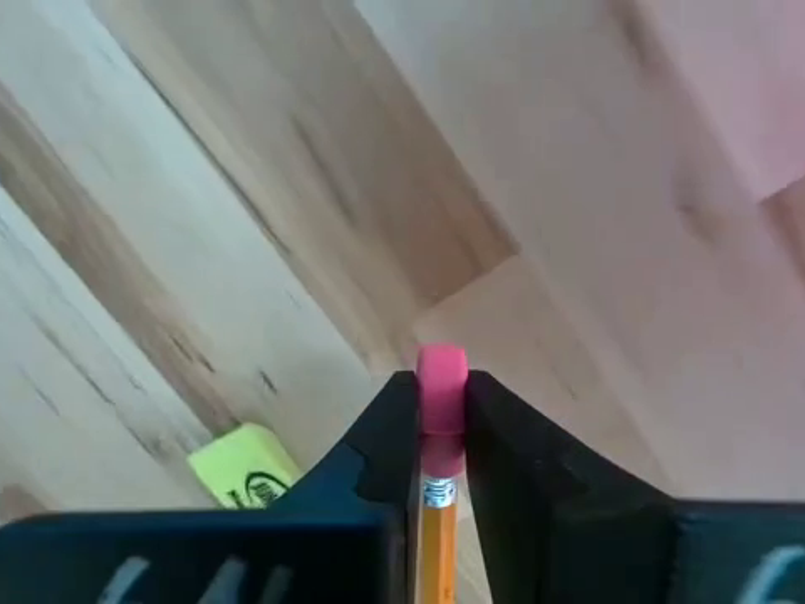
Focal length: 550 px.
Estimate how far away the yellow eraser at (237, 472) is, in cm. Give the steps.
True span ≈ 2.1 cm
Edge pixels: (209, 492), (280, 445)
Apparent span = √((280 − 209)² + (492 − 445)²) = 85 px
Depth = focal length × true span ÷ apparent span = 550 × 2.1 ÷ 85 = 13.6 cm
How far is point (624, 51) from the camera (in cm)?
10.5
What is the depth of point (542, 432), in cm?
7.9
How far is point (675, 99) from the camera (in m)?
0.107
